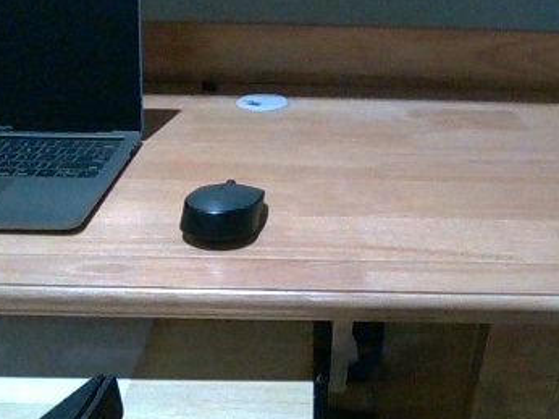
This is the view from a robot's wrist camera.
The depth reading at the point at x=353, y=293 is 42.8 cm.
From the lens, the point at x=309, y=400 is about 43.9 cm away.
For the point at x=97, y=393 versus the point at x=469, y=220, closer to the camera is the point at x=97, y=393.
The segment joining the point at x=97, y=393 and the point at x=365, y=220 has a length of 44.2 cm.
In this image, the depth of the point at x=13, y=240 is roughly 49.6 cm.
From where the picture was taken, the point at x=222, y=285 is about 43.8 cm away.
